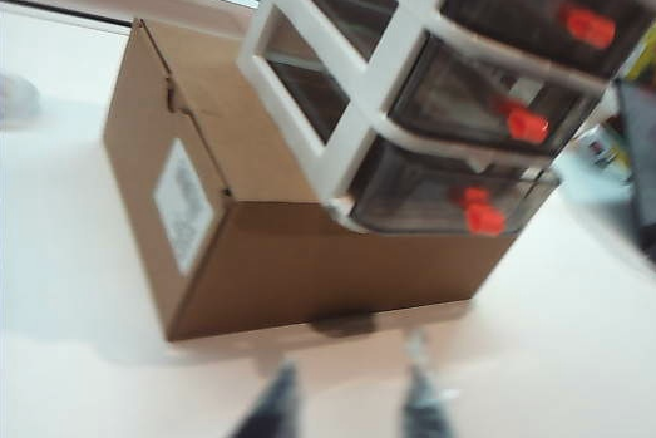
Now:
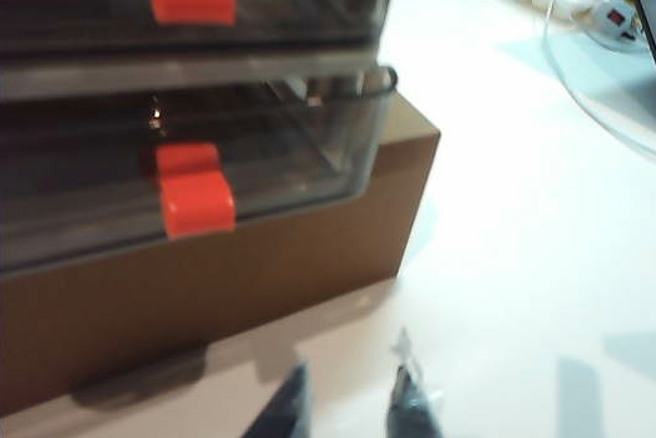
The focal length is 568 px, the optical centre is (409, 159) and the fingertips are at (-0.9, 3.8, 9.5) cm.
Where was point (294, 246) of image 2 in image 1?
[440, 260]
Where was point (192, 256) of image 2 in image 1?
[393, 252]
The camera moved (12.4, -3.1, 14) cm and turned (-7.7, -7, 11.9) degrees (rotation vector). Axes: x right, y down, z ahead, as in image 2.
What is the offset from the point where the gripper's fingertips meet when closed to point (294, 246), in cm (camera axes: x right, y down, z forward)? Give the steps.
Same point in image 1: (440, 260)
Lens distortion: small
With the camera's turn undone = (440, 260) rotated by (7.7, 7, -11.9) degrees = (522, 168)
Disparity in x = 522 - 294 = 228 px
Pixels from centre = 522 - 409 = 113 px
Depth = (focal length * move right - pixels from centre * move ahead) / disparity = (568 * 12.4 - 113 * 14) / 228 = (7043.2 - 1582) / 228 = 5461.2 / 228 = 24.0 cm
Right of the camera = (x - centre x) * depth / focal length = (294 - 409) * 24.0 / 568 = -4.9 cm
Down from the camera = (y - centre y) * depth / focal length = (246 - 159) * 24.0 / 568 = 3.7 cm
From the fingertips = (right, down, depth) - fingertips = (-4.9, 3.7, 24.0) - (-0.9, 3.8, 9.5) = (-4.0, -0.1, 14.5) cm
Is that point where the fingertips would close? no
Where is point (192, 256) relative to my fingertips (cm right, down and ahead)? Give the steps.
Same point in image 1: (393, 252)
Lens distortion: small
With the camera's turn undone = (393, 252) rotated by (7.7, 7, -11.9) degrees = (473, 170)
Disparity in x = 473 - 192 = 281 px
Pixels from centre = 473 - 409 = 64 px
Depth = (focal length * move right - pixels from centre * move ahead) / disparity = (568 * 12.4 - 64 * 14) / 281 = (7043.2 - 896) / 281 = 6147.2 / 281 = 21.9 cm
Right of the camera = (x - centre x) * depth / focal length = (192 - 409) * 21.9 / 568 = -8.4 cm
Down from the camera = (y - centre y) * depth / focal length = (256 - 159) * 21.9 / 568 = 3.7 cm
From the fingertips = (right, down, depth) - fingertips = (-8.4, 3.7, 21.9) - (-0.9, 3.8, 9.5) = (-7.5, -0.1, 12.4) cm
Is that point where the fingertips would close? no
